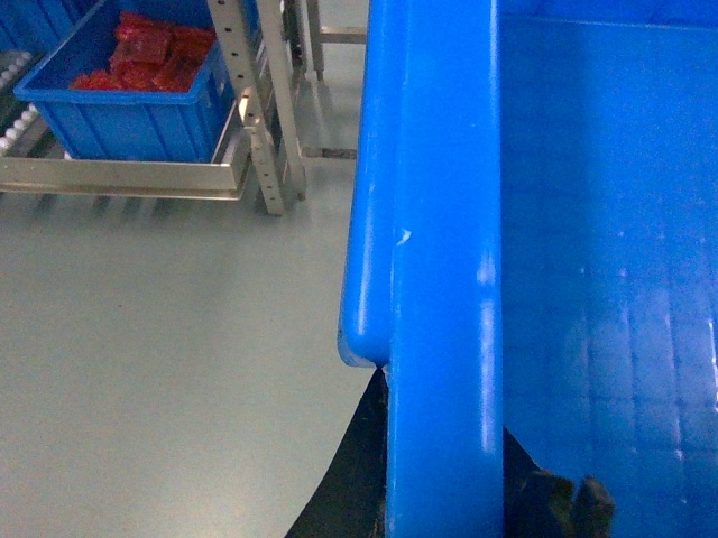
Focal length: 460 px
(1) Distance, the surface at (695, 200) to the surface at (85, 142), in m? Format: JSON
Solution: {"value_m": 1.092}
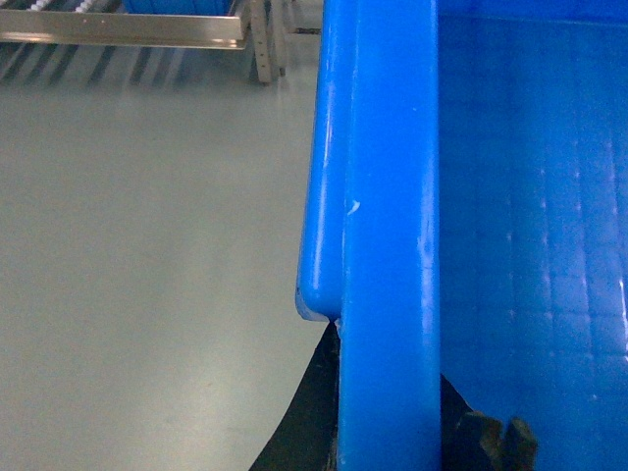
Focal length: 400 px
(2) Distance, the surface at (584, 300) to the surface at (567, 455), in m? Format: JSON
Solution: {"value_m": 0.081}
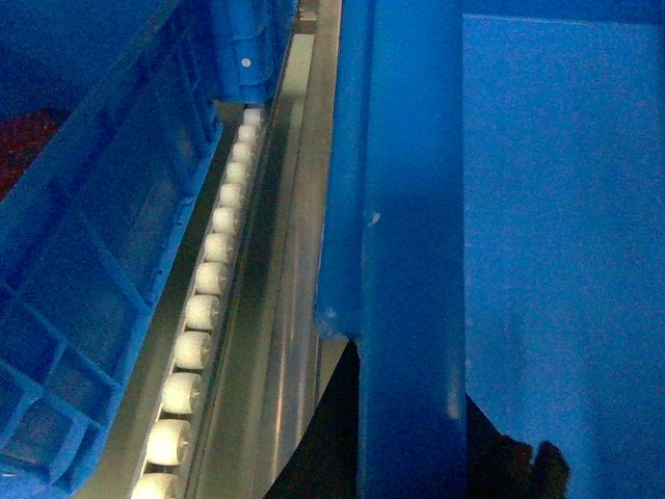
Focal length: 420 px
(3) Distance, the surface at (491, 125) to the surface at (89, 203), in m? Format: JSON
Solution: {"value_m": 0.248}
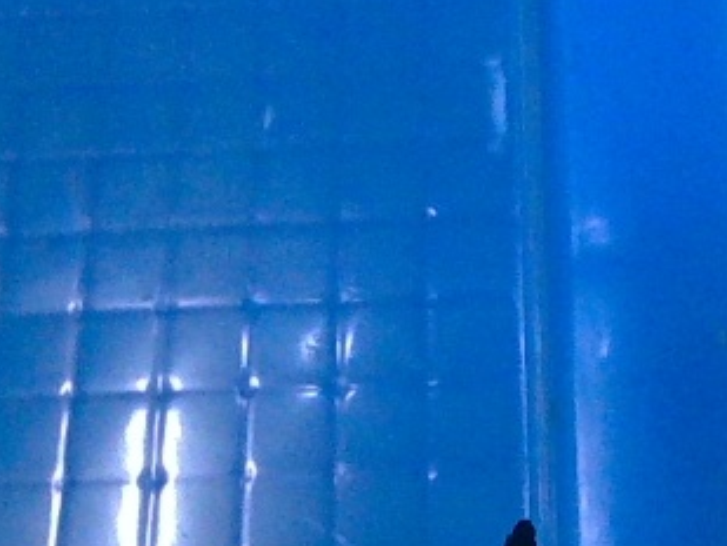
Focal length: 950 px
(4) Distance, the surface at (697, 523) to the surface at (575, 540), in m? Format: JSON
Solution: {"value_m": 0.009}
